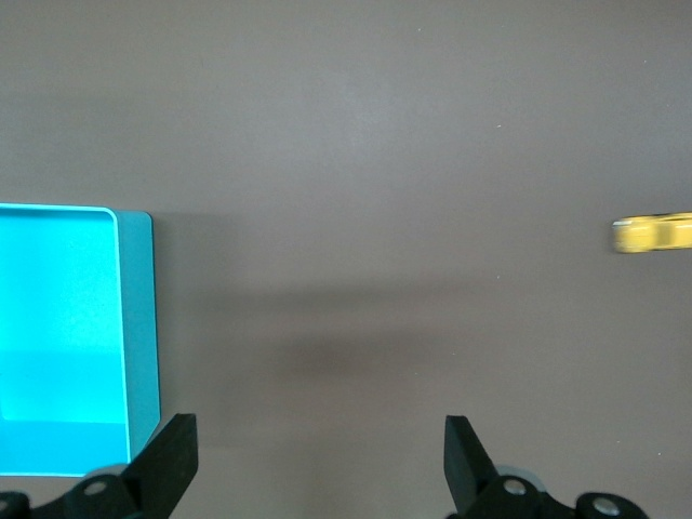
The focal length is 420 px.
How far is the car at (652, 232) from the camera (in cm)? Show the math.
Actual span ≈ 4.5 cm
Edges: (651, 215), (654, 250)
Apparent span = √((654 - 651)² + (250 - 215)²) = 35 px
Distance = focal length · actual span / apparent span = 420 · 4.5 / 35 = 54.0 cm
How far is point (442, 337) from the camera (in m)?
0.578
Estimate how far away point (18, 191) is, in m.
0.541
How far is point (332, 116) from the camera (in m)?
0.526
